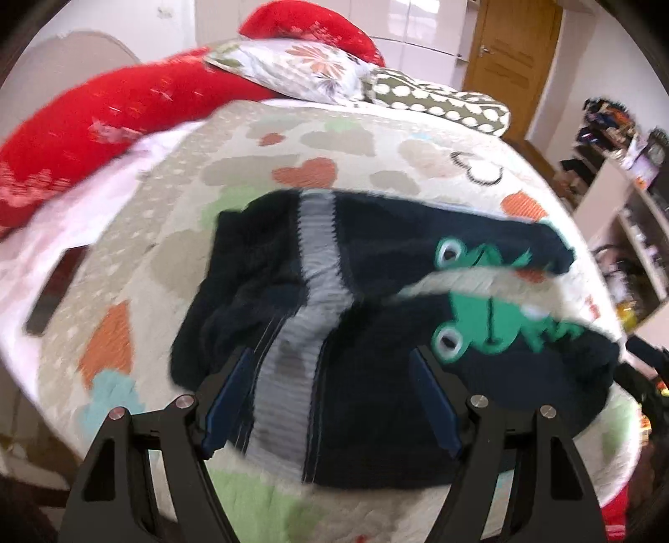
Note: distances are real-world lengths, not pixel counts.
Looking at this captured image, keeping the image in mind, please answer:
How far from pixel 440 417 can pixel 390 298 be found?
0.463 feet

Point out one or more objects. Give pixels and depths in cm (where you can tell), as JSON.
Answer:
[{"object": "dark pants", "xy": [376, 326], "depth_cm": 19.4}, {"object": "striped waistband", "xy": [310, 301], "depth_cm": 18.9}, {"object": "flowered pillow", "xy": [301, 71], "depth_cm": 46.5}, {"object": "spotted pillow", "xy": [443, 105], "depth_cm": 50.6}, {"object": "long red pillow", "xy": [105, 121]}, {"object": "quilt", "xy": [293, 167], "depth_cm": 33.7}]

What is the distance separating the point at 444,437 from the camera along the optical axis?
2.66 inches

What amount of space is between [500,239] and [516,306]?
0.226 ft

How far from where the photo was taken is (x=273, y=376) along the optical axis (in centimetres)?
15.7

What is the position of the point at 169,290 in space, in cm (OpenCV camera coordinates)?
(-15.6, 1.0, 21.1)

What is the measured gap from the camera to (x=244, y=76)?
0.47 m

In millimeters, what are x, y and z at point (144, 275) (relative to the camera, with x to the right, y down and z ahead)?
(-199, -5, 220)

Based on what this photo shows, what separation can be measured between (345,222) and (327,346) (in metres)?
0.12

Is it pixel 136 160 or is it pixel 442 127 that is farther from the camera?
pixel 442 127

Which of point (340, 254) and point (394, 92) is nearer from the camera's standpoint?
point (340, 254)

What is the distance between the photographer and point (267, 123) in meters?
0.42

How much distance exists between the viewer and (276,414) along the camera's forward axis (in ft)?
0.49

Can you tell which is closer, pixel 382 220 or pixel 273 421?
pixel 273 421

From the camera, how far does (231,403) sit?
8.3 centimetres

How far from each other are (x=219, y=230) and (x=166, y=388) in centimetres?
14.3

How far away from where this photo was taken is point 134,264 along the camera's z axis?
0.23 meters

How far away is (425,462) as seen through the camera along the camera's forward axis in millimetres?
135
